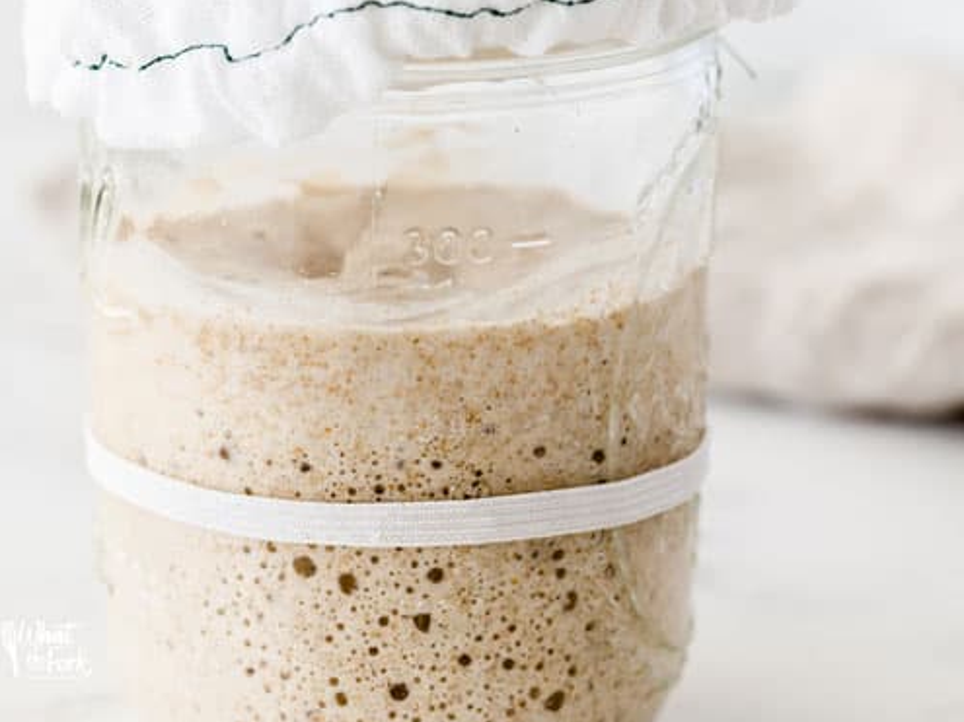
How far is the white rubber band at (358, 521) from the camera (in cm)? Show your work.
Opposite edges: (98, 489), (700, 493)
Actual size ≈ 7.8 cm
Size in pixels = √((700 − 98)² + (493 − 489)²) = 602 px
Focal length ≈ 3750 px
Depth = focal length × actual size ÷ size in pixels = 3750 × 7.8 ÷ 602 = 48.6 cm
